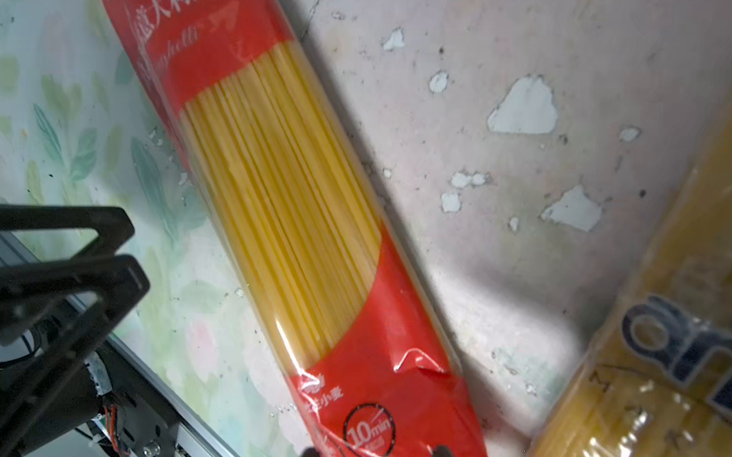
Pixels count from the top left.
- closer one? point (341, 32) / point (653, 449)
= point (653, 449)
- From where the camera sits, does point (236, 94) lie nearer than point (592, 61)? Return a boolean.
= false
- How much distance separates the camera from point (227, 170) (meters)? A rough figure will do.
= 0.15
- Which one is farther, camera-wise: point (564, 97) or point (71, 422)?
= point (71, 422)
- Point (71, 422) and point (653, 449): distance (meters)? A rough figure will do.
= 0.37
